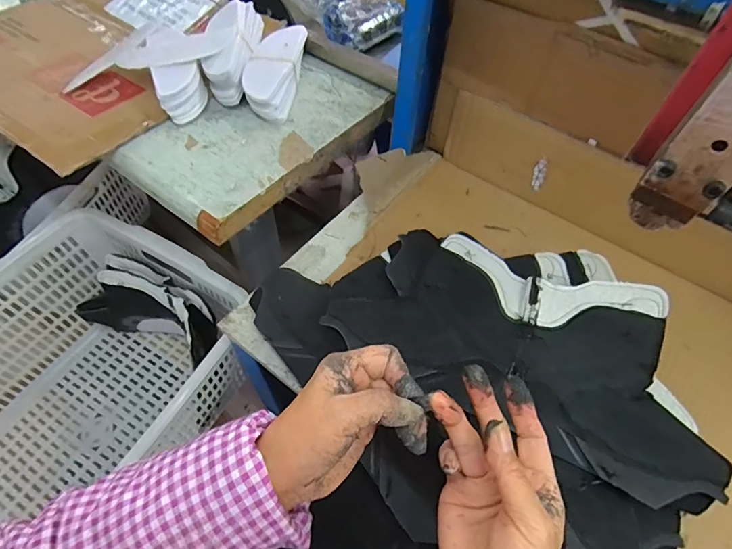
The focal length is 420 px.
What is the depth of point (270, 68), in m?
0.693
